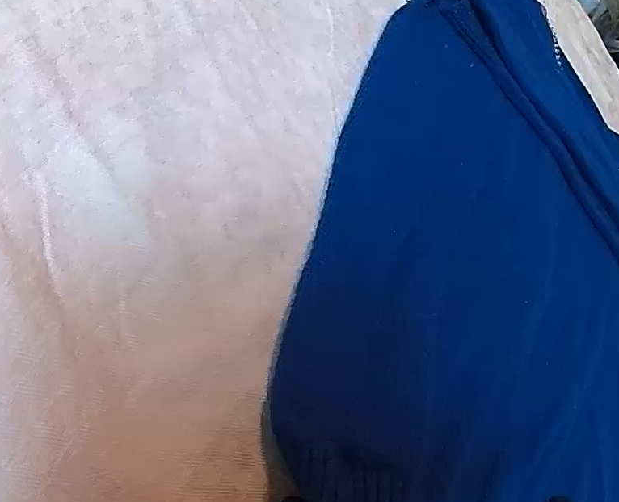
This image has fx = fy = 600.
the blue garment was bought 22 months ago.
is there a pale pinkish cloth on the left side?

yes, there is

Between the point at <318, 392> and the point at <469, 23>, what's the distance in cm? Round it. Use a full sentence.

distance from the point at <318, 392> to the point at <469, 23> is roughly 28 cm

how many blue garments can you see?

just one

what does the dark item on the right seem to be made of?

soft knit fabric

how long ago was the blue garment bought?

it was bought 22 months ago.

